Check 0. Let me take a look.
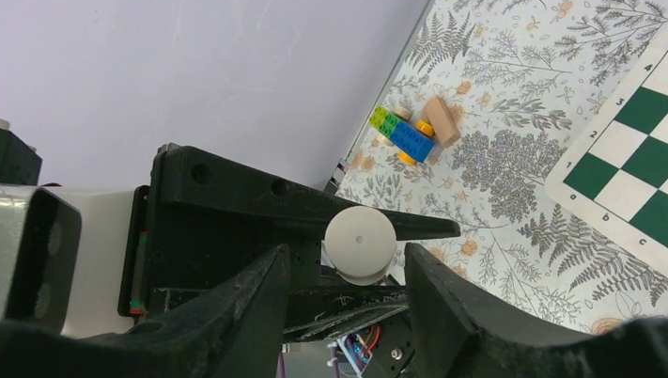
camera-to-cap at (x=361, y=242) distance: 0.132 m.
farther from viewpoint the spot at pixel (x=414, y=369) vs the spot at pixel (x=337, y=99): The spot at pixel (x=337, y=99).
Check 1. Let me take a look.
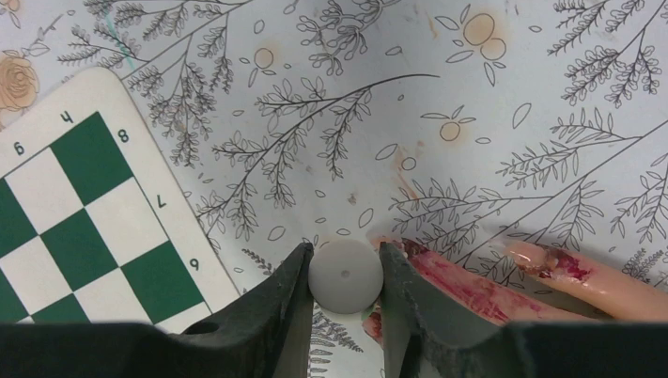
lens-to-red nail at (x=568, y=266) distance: 0.154 m.
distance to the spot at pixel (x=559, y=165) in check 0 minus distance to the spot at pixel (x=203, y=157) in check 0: 0.261 m.
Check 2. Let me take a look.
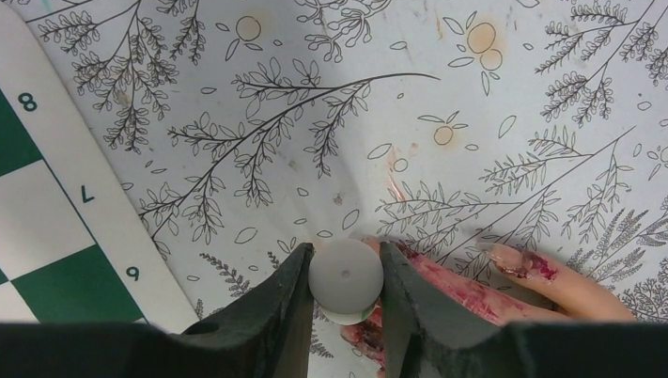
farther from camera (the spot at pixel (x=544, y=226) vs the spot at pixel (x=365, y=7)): The spot at pixel (x=544, y=226).
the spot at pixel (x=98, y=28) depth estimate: 0.150 m.
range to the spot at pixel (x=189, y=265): 0.173 m.
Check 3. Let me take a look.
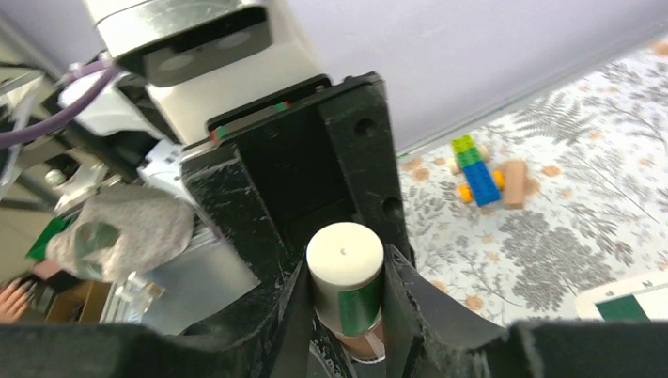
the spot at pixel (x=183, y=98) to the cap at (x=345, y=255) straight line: 0.078 m.
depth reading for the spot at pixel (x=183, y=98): 0.143 m.
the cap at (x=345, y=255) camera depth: 0.121 m.
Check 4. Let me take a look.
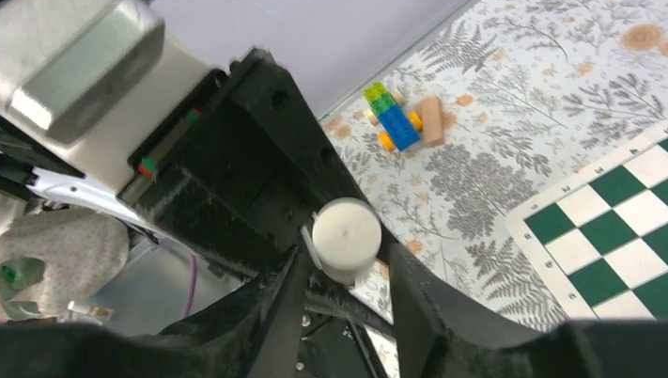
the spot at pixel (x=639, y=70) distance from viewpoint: 0.446 m.
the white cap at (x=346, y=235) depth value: 0.135 m.
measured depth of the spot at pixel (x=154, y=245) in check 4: 0.781 m.
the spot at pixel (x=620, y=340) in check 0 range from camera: 0.034 m.
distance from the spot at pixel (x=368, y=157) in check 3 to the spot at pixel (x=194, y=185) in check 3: 0.060 m.
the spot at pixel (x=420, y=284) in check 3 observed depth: 0.100 m.
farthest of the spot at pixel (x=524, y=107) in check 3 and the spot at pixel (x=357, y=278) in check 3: The spot at pixel (x=524, y=107) in check 3.
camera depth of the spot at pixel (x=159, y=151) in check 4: 0.146 m.
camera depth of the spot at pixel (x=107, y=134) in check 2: 0.158 m.
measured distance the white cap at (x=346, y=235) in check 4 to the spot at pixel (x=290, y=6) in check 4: 0.593 m.
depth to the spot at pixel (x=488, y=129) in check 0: 0.502 m.
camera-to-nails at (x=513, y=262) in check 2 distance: 0.173 m.
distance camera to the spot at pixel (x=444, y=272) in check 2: 0.169 m.
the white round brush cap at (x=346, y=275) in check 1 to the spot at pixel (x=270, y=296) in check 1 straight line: 0.035 m.
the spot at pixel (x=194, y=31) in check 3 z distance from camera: 0.104 m.
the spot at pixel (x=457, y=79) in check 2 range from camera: 0.170 m.
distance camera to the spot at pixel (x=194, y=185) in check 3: 0.134 m.
